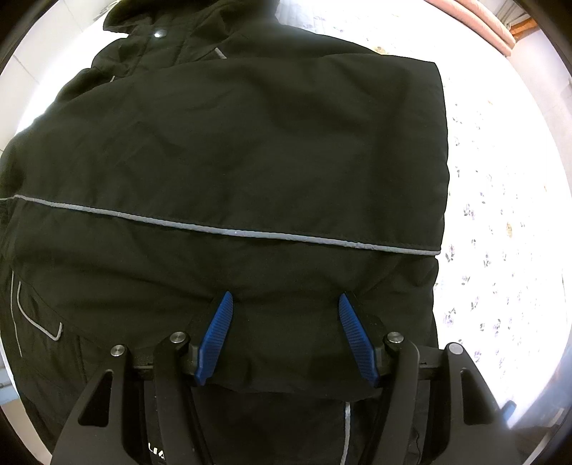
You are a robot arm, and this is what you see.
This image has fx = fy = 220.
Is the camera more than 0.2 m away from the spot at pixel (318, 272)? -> no
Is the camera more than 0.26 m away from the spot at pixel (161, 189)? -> no
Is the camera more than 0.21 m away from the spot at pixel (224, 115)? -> no
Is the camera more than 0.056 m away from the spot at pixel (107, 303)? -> yes
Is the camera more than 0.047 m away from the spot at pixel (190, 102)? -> yes
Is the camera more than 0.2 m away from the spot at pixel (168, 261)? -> no
